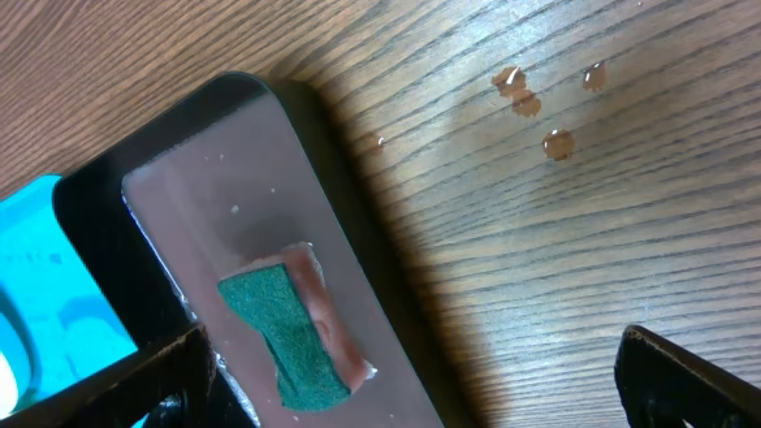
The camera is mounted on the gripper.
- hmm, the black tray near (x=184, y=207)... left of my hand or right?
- Left
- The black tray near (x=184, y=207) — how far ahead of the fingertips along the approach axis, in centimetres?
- Roughly 16.5 centimeters
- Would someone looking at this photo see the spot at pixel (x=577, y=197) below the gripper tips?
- No
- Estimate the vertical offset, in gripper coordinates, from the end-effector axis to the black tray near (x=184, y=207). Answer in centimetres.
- 4.8 centimeters down
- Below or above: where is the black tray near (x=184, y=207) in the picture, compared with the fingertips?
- Above
